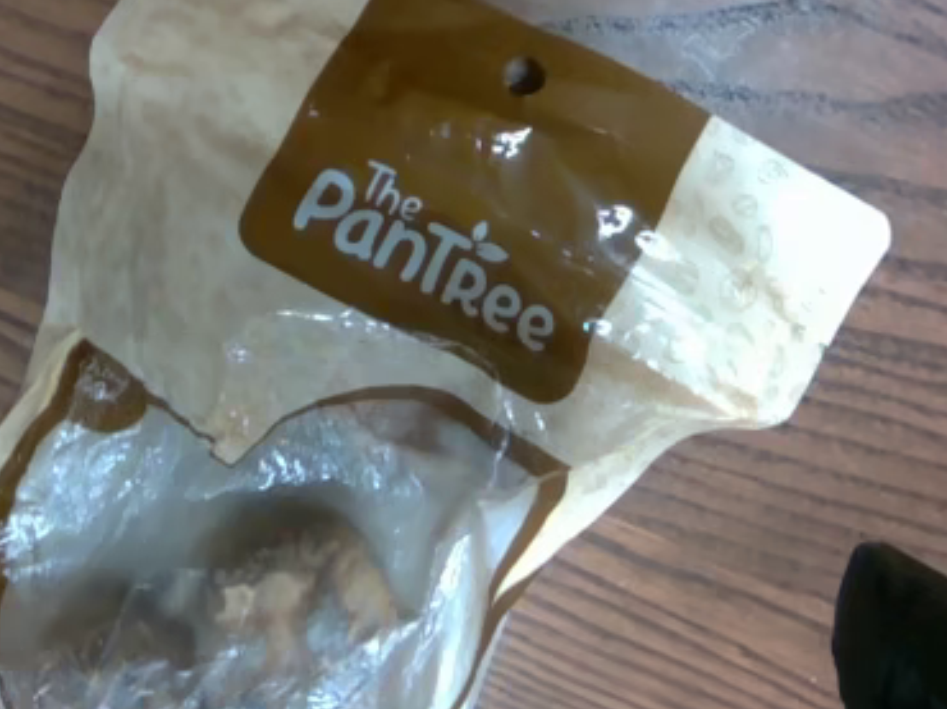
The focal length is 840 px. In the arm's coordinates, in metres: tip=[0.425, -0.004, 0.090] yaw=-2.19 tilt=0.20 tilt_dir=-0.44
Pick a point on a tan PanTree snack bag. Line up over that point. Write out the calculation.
Tan PanTree snack bag: at (444, 275)
Spot straight below the gripper: (398, 380)
Gap right in the image ≈ 0.009 m
Gap up in the image ≈ 0.021 m
Image right, in the arm's axes = (cos(yaw), sin(yaw)) = (cos(-2.19), sin(-2.19)) = (-0.580, -0.814)
Image up, in the arm's axes = (-sin(yaw), cos(yaw)) = (0.814, -0.580)
Move = gap right × image right + gap up × image up = 0.009 × (-0.580, -0.814) + 0.021 × (0.814, -0.580) = (0.012, -0.020) m
Target = tip + move = (0.425, -0.004) + (0.012, -0.020) = (0.437, -0.024) m
Distance to move = √(0.012² + (-0.020)²) = 0.023 m
Lined up before moving (within 0.02 m)? 0.023 ≥ 0.02, so no
